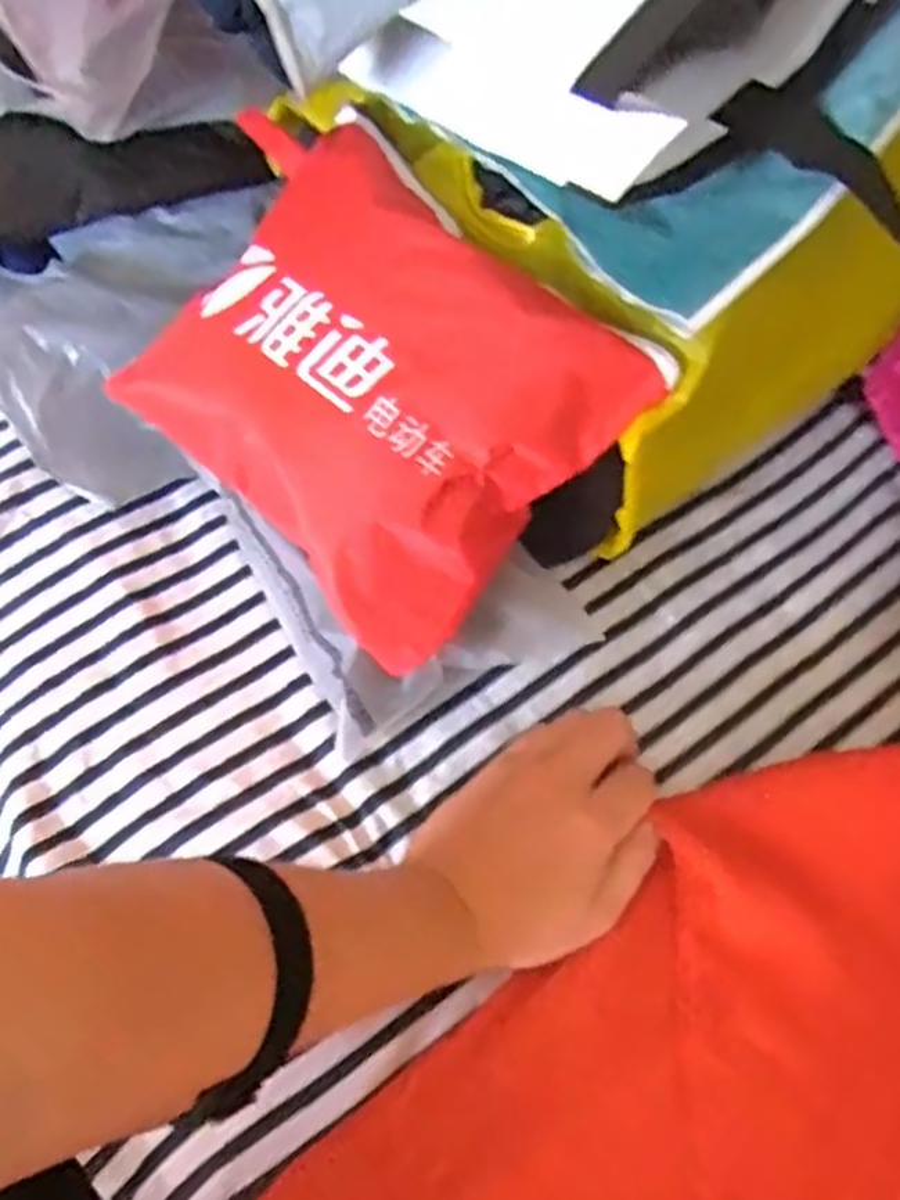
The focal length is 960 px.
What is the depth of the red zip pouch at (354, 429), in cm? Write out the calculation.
Endpoints: (238, 119), (610, 447)
Physical size ≈ 25.4 cm
Size in pixels = √((610 − 238)² + (447 − 119)²) = 496 px
Distance = focal length × physical size / size in pixels = 960 × 25.4 / 496 = 49.2 cm
